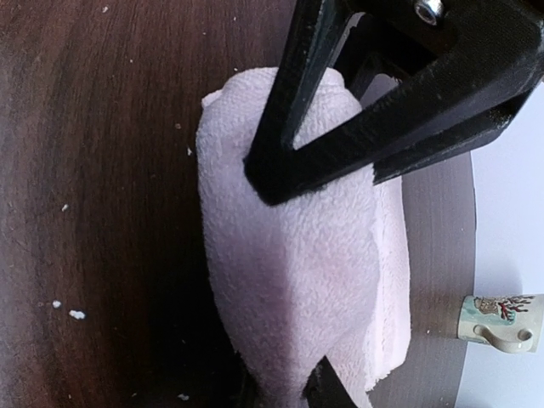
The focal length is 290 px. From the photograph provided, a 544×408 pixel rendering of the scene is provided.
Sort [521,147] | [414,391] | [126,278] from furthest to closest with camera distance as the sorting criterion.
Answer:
[521,147] > [414,391] > [126,278]

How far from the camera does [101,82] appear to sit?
76 mm

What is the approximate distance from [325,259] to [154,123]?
2.73 inches

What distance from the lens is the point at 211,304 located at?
0.099m

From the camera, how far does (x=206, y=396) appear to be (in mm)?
93

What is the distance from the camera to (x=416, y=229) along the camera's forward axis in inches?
8.98

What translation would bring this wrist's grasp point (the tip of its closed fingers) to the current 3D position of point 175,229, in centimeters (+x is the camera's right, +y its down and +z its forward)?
(-3.5, -4.6, 0.0)

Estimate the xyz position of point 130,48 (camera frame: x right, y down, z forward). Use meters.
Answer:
(-0.051, -0.054, 0.082)

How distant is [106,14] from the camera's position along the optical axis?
0.244 ft

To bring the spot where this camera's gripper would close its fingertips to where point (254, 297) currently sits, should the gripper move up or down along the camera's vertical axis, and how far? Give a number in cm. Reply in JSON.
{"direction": "up", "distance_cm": 3.1}

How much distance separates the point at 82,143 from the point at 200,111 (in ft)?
0.145

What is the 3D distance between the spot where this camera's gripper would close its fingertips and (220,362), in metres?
0.026

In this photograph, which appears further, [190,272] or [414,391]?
[414,391]

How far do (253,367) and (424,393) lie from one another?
1.100 feet

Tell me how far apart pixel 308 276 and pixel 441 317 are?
317 millimetres

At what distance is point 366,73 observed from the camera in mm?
99

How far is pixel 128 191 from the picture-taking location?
8.2 centimetres

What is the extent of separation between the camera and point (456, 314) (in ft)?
1.139

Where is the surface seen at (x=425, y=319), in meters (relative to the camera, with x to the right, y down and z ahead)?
(0.150, 0.118, 0.247)

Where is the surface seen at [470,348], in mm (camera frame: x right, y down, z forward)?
(396, 299, 441)

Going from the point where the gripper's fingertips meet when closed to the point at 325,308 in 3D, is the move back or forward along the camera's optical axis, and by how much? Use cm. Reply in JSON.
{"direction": "back", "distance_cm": 2.4}

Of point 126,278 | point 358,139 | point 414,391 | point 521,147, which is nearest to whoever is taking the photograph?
point 358,139

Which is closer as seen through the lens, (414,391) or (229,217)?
(229,217)

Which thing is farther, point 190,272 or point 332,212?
point 190,272

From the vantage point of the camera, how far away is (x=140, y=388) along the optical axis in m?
0.077

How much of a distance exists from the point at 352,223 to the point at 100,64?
92 millimetres
